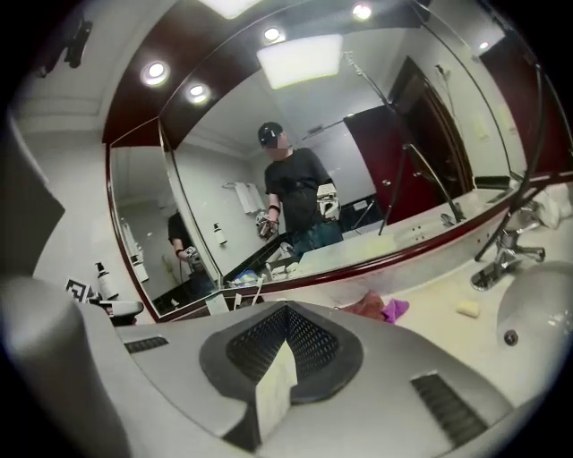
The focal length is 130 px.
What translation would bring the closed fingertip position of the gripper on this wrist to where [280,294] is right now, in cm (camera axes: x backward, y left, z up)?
(-32.3, 1.8, -15.8)

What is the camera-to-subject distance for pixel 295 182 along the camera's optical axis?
938mm

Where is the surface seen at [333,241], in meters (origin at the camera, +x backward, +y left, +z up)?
(-0.985, -0.343, -0.068)

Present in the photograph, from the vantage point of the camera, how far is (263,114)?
3.812 ft

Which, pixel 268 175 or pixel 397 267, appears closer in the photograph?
pixel 397 267

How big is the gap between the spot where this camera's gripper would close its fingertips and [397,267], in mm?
354

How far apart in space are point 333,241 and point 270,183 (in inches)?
25.94

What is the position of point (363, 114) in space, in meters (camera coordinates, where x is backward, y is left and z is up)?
(-1.150, -0.870, 1.360)

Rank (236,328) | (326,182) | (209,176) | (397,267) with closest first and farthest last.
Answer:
(236,328) < (397,267) < (326,182) < (209,176)

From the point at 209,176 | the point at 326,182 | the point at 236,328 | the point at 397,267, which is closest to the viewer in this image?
the point at 236,328

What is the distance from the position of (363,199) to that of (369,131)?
46.72 inches

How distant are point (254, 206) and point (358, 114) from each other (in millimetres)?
1653

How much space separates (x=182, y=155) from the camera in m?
0.87

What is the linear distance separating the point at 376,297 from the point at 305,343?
0.31 m

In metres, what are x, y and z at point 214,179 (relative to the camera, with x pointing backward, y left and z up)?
(-1.155, 0.706, 0.507)

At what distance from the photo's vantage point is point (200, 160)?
1.05m

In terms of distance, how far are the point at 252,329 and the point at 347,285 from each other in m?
0.36

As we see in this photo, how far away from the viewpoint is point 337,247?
88.0 cm

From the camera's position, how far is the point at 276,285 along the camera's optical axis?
1.421 feet

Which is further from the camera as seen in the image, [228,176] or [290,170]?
[228,176]

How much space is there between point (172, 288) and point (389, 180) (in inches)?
113.86

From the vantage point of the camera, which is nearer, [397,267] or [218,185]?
[397,267]

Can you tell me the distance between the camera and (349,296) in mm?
357

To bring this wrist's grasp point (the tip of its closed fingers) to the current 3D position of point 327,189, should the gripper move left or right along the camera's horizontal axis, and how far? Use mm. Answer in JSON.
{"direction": "right", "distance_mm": 210}

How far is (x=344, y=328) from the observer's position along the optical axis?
6.1cm

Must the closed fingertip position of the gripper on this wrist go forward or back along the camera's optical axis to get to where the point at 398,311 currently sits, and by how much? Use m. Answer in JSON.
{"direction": "forward", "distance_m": 0.133}

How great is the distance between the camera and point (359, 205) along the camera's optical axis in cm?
222.0
